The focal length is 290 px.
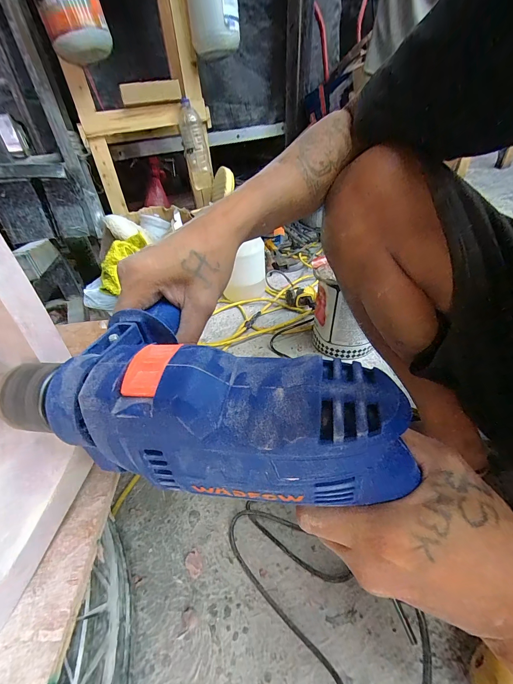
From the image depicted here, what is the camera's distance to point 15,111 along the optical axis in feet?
2.963

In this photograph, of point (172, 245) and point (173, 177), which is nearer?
point (172, 245)

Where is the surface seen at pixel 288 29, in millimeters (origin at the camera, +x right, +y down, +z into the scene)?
(135, -1350, 1426)

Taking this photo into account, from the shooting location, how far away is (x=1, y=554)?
0.174 m

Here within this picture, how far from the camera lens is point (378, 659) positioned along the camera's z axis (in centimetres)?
32.2

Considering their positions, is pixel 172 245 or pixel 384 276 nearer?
pixel 172 245

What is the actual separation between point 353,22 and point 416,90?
2.015 metres

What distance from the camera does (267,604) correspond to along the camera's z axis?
370 millimetres

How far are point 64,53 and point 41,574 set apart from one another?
1.082 metres

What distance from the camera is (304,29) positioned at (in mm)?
1475

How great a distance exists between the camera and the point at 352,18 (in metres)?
1.652

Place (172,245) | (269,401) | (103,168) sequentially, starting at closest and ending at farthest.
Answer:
1. (269,401)
2. (172,245)
3. (103,168)

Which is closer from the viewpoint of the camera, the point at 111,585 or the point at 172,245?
the point at 172,245

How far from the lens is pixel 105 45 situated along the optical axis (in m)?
0.828

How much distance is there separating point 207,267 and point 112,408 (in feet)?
0.436

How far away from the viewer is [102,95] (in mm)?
994

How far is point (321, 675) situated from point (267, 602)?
0.092 meters

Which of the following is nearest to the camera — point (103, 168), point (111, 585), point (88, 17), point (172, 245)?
point (172, 245)

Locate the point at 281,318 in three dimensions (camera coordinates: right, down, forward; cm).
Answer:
(7.5, -6.2, 91.0)

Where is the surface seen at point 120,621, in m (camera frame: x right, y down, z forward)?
(-0.149, 0.307, 0.288)

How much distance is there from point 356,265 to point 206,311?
0.188 meters

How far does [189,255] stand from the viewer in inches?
8.58

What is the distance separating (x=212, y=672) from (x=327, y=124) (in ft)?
2.082
